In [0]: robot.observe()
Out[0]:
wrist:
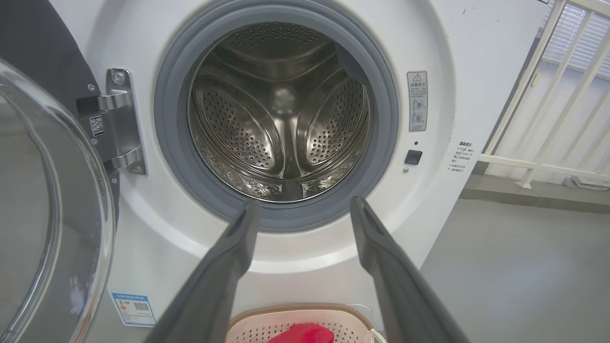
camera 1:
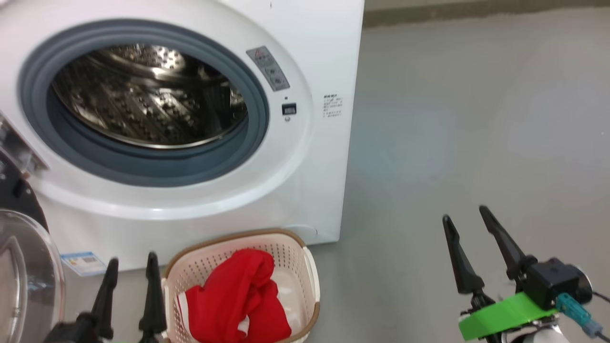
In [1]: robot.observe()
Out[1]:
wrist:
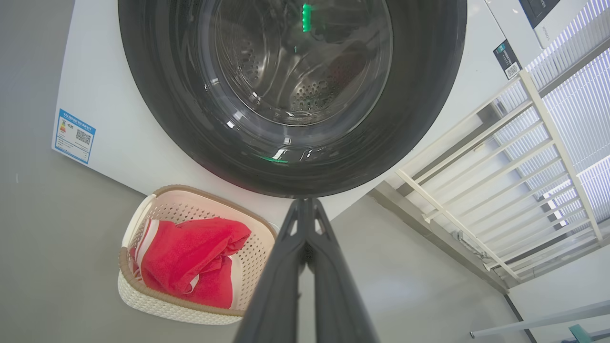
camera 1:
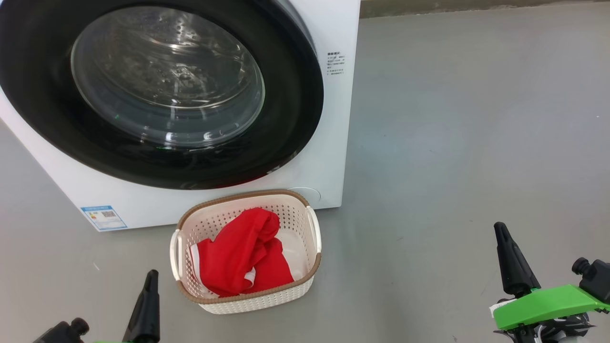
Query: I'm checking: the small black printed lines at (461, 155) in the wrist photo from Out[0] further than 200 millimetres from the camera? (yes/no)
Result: yes
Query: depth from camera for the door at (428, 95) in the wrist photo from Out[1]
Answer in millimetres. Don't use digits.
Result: three hundred sixty-one millimetres
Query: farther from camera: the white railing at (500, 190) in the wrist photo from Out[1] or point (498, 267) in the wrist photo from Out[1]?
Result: point (498, 267) in the wrist photo from Out[1]
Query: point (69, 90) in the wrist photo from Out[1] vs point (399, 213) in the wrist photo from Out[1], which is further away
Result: point (399, 213) in the wrist photo from Out[1]
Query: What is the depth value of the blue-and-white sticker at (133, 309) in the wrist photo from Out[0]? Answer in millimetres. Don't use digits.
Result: four hundred sixty-one millimetres
